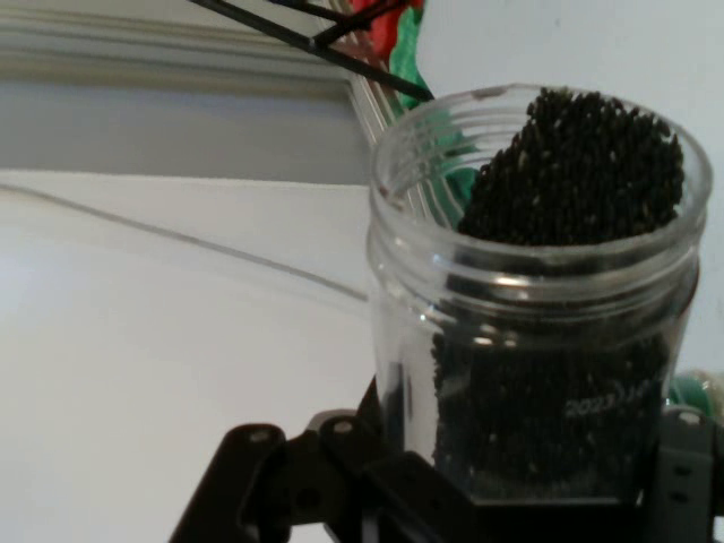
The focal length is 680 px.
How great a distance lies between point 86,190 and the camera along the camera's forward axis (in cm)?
84.0

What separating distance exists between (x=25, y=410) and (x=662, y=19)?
1.948 ft

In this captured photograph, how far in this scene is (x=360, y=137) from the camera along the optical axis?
1.08 meters

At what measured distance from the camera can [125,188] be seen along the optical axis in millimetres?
860

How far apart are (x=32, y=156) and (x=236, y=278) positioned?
315 millimetres

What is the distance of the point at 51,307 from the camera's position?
2.314 feet

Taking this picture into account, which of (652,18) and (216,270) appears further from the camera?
(216,270)

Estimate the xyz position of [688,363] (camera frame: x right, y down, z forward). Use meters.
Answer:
(0.201, 0.057, 0.425)

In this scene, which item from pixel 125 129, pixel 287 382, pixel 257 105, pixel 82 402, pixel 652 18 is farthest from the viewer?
pixel 257 105

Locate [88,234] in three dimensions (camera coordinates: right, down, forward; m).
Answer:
(-0.313, -0.042, 0.789)

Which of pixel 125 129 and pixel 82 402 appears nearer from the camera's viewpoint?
pixel 82 402

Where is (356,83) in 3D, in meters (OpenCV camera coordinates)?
(-0.009, -0.311, 1.128)

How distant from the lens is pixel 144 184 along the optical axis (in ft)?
2.87

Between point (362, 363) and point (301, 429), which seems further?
point (362, 363)

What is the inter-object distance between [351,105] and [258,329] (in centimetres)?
53.4

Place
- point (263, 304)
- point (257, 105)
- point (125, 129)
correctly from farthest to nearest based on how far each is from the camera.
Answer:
point (257, 105) > point (125, 129) > point (263, 304)

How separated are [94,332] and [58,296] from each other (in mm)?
61

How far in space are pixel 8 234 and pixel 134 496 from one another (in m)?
0.35

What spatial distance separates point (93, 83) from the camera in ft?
3.29

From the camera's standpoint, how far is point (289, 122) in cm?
106.9

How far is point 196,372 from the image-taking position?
685 millimetres

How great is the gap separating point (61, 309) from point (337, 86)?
0.64 m

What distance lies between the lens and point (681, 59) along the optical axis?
430mm
